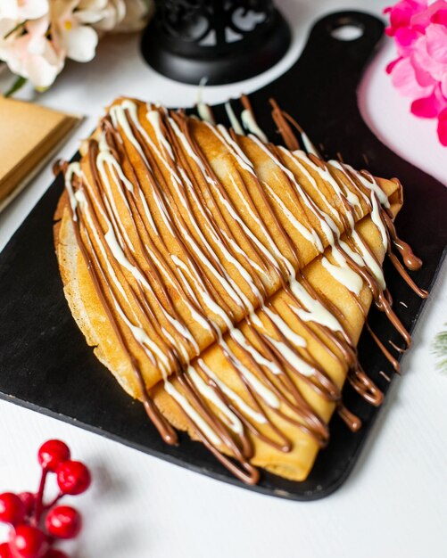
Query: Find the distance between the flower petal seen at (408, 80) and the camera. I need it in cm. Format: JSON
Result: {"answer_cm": 62.6}
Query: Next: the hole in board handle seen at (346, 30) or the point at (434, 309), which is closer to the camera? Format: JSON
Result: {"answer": "point at (434, 309)"}
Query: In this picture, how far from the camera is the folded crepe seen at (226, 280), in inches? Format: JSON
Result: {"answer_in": 20.9}
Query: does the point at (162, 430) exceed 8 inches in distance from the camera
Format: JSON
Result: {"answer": true}
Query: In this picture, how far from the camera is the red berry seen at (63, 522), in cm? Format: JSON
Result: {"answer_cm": 47.3}
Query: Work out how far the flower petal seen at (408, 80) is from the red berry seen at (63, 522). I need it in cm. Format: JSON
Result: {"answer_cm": 32.8}
